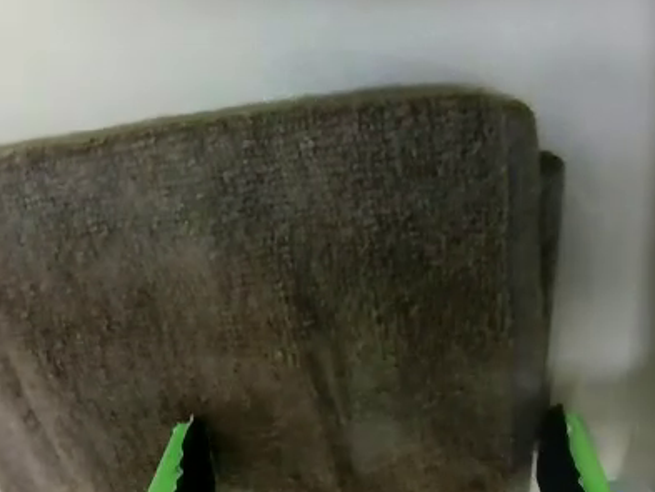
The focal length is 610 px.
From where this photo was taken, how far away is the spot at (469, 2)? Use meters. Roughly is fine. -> ~0.11m.
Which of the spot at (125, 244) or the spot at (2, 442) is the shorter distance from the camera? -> The spot at (125, 244).
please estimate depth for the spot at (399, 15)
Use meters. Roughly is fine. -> ~0.11m.
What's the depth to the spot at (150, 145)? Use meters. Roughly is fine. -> ~0.12m.
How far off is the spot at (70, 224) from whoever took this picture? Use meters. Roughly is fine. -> ~0.12m.
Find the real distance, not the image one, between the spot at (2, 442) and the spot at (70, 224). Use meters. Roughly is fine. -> ~0.08m.
